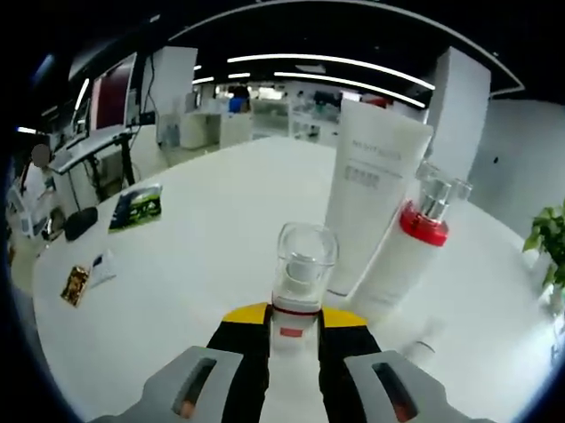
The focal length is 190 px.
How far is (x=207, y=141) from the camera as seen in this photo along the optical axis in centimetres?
323.8

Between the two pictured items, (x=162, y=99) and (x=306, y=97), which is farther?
(x=306, y=97)

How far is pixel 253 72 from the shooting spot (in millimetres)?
4080

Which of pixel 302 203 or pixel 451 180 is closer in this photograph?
pixel 451 180

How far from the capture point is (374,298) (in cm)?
13.4

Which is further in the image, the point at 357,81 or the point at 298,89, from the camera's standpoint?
the point at 298,89

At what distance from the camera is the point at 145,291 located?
161mm

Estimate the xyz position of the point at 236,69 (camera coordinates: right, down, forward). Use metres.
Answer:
(-1.304, -3.806, 3.883)

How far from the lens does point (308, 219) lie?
32.2 cm

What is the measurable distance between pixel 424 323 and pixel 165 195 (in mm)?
496

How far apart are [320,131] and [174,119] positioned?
2.917 metres

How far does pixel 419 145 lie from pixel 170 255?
28.4 cm

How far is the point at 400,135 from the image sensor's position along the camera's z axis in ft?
0.295

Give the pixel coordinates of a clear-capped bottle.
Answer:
(301, 273)

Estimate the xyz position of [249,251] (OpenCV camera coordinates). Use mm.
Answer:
(-44, 53, 242)

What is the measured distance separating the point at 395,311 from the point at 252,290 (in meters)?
0.173

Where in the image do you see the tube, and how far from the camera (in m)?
(372,193), 0.108 m

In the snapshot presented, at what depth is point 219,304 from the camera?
17.1 cm

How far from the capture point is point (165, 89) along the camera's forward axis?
2.699 meters
